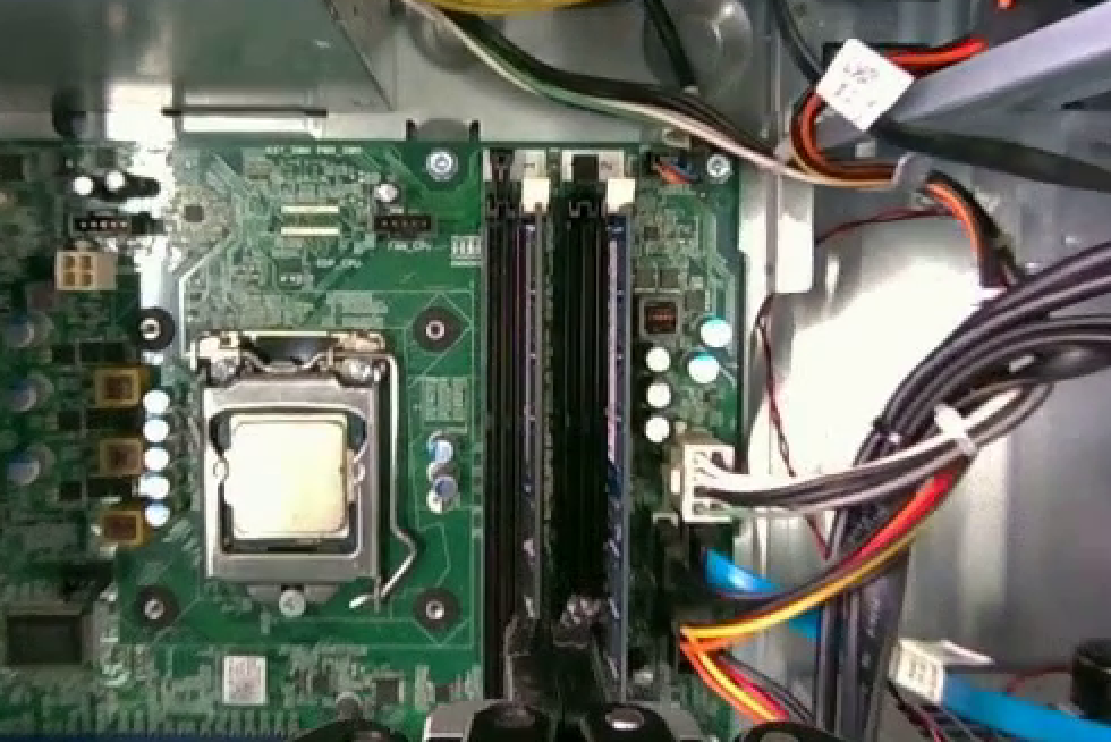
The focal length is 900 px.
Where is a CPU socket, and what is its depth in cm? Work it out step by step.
Position in the image: (300, 423)
Opposite edges: (295, 334), (295, 584)
Span in the image = 584 - 334 = 250 px
Actual span: about 6.6 cm
Distance = focal length * actual span / span in the image = 900 * 6.6 / 250 = 23.8 cm
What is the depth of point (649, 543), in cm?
23.8
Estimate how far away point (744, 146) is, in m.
0.227
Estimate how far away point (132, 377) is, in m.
0.231
